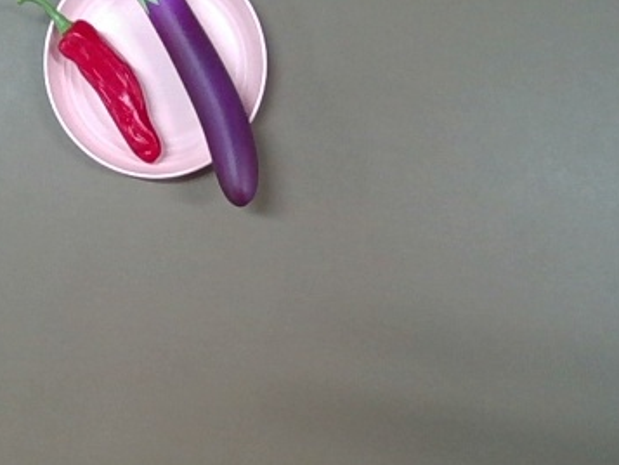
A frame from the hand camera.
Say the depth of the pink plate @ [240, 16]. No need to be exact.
Looks like 61 cm.
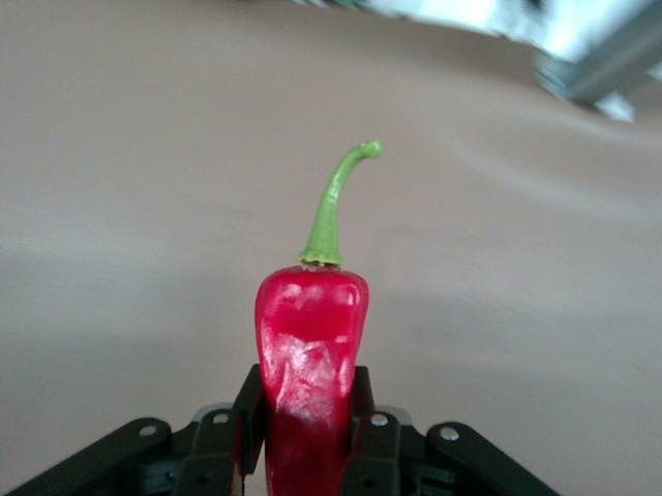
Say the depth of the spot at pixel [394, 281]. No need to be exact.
Looks like 30 cm.
